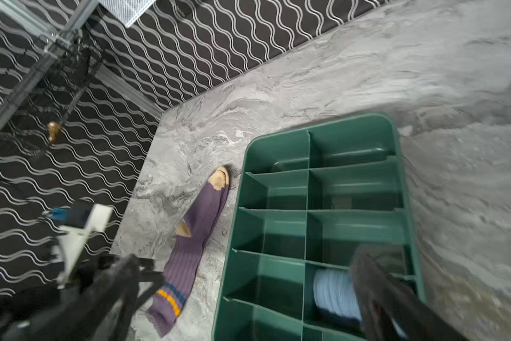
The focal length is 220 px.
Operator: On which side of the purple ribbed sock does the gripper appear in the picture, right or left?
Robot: right
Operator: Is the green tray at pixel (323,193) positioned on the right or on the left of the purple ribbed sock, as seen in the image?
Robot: right
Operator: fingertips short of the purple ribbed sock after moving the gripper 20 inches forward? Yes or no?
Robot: no
